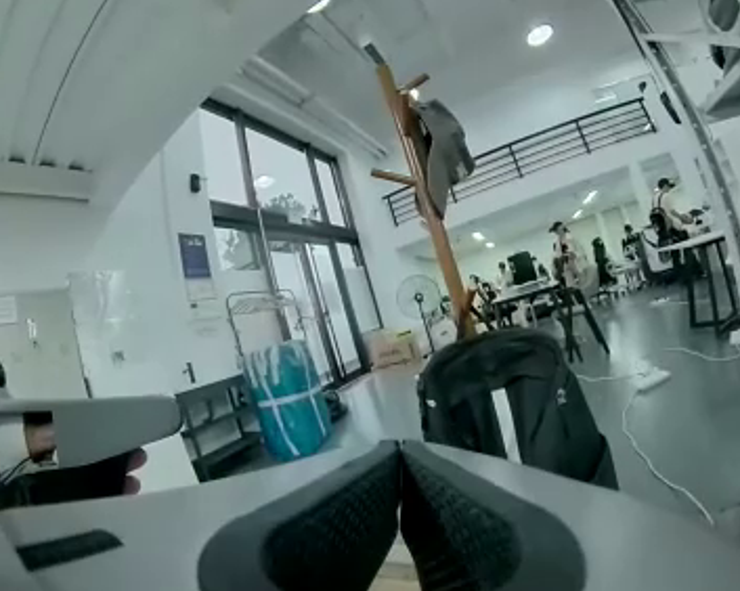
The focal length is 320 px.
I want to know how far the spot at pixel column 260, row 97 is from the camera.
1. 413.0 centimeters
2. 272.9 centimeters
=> 1.
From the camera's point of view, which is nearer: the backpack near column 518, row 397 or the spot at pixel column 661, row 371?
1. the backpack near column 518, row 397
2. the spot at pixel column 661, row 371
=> 1.
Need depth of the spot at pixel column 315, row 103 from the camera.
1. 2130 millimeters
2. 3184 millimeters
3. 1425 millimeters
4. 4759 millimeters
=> 4.
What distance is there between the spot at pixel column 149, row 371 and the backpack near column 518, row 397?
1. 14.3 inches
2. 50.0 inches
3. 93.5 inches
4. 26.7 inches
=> 3.
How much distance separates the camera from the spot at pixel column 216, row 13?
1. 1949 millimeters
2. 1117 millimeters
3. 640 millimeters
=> 2.
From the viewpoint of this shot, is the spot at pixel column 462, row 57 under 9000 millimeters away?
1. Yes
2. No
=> 1.
